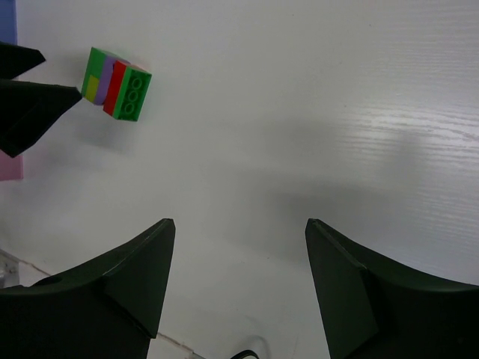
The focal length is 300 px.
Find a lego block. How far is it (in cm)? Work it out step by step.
Location: (93, 81)
Endpoints: (89, 99), (95, 77)
Apparent size = sqrt((95 - 89)**2 + (99 - 77)**2) = 23 px
Physical size ~ 2.9 cm
Depth = focal length * physical size / apparent size = 300 * 2.9 / 23 = 37.8 cm
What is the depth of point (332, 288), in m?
0.108
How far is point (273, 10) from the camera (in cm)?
28.0
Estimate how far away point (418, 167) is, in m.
0.239
